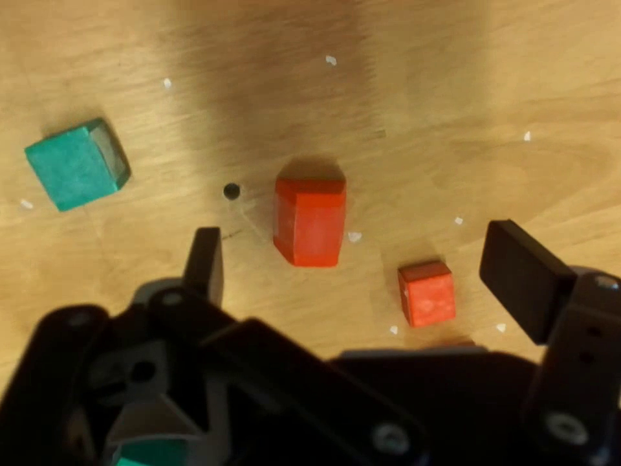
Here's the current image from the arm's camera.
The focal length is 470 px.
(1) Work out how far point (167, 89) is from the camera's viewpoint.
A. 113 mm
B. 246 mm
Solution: B. 246 mm
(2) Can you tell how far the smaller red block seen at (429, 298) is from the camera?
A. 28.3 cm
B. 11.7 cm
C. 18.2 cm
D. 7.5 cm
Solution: A. 28.3 cm
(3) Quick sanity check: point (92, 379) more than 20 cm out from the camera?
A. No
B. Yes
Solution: A. No
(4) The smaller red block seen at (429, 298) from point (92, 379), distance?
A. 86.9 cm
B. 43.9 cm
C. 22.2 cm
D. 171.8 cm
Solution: C. 22.2 cm
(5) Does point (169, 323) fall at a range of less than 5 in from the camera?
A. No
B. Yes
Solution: B. Yes
